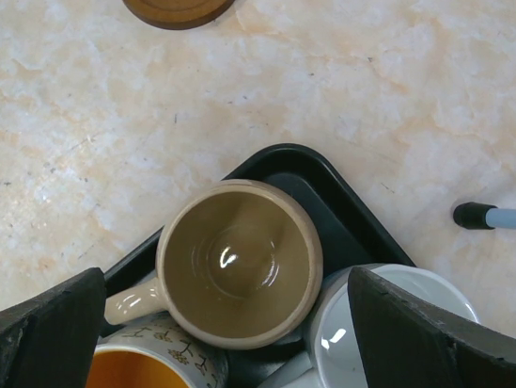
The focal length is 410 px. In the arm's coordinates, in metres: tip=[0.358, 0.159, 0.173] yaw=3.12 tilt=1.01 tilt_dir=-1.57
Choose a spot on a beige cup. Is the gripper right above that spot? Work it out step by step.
Beige cup: pixel (235, 283)
Going straight down, the gripper lands at: (236, 279)
Error right in the image ≈ -0.002 m
Error up in the image ≈ -0.003 m
Image right, in the arm's axes = (cos(yaw), sin(yaw)) = (cos(3.12), sin(3.12)) = (-1.000, 0.022)
Image up, in the arm's axes = (-sin(yaw), cos(yaw)) = (-0.022, -1.000)
Move = error right × image right + error up × image up = -0.002 × (-1.000, 0.022) + (-0.003) × (-0.022, -1.000) = (0.002, 0.003) m
New position = tip + move = (0.358, 0.159) + (0.002, 0.003) = (0.360, 0.162) m
Distance to move = √(0.002² + 0.003²) = 0.004 m
Lined up (within 0.02 m)? 0.004 < 0.02, so yes
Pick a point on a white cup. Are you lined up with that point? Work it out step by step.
White cup: pixel (323, 370)
Going straight down, the gripper lands at: (236, 279)
Error right in the image ≈ 0.047 m
Error up in the image ≈ -0.047 m
Image right, in the arm's axes = (cos(yaw), sin(yaw)) = (cos(3.12), sin(3.12)) = (-1.000, 0.022)
Image up, in the arm's axes = (-sin(yaw), cos(yaw)) = (-0.022, -1.000)
Move = error right × image right + error up × image up = 0.047 × (-1.000, 0.022) + (-0.047) × (-0.022, -1.000) = (-0.046, 0.048) m
New position = tip + move = (0.358, 0.159) + (-0.046, 0.048) = (0.312, 0.207) m
Distance to move = √((-0.046)² + 0.048²) = 0.066 m
Lined up (within 0.02 m)? 0.066 ≥ 0.02, so no
